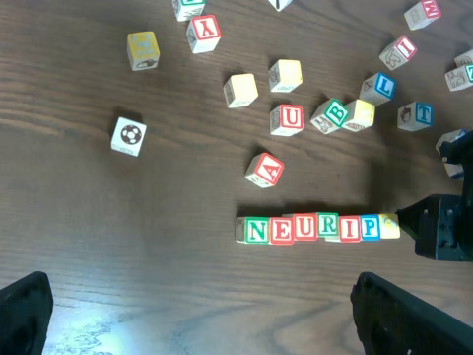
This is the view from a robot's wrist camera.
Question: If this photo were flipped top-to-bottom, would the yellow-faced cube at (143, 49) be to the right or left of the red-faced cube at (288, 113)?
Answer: left

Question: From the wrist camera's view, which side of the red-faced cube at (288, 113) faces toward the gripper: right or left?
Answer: left

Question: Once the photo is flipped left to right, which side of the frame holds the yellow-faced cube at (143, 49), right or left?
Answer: right

